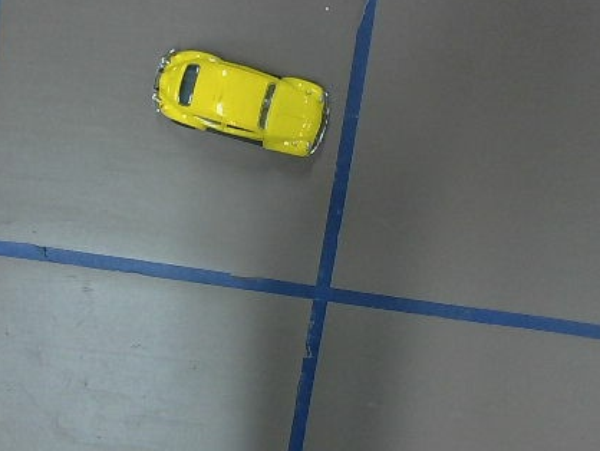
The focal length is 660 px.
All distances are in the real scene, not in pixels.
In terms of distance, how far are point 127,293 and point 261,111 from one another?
0.506ft

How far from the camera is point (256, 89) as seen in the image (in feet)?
1.34

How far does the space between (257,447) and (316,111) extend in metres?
0.24

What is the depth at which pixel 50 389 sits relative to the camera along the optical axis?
0.45m

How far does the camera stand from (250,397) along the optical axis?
46.2cm

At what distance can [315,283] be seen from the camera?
0.46 m

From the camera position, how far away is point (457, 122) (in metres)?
0.46

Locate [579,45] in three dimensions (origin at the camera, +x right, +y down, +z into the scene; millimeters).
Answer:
(185, -120, 459)

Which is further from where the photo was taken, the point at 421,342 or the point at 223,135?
the point at 421,342

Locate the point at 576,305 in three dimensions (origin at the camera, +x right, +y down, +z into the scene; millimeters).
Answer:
(193, 56, 478)

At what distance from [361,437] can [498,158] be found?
216mm

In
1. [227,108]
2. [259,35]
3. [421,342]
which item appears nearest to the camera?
[227,108]

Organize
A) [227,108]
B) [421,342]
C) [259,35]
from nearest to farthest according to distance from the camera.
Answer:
[227,108] < [259,35] < [421,342]

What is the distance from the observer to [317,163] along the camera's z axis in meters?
0.45

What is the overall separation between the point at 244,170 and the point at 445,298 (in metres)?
0.17

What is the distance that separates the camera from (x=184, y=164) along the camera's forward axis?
0.44m

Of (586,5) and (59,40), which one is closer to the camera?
(59,40)

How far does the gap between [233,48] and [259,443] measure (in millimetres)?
273

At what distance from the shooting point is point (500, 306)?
47.3 cm

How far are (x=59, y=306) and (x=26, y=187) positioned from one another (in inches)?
3.29

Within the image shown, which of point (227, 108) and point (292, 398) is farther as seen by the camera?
point (292, 398)

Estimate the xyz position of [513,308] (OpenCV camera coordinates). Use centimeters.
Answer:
(14.8, 5.8, 47.4)

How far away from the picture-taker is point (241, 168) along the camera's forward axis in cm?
44.6
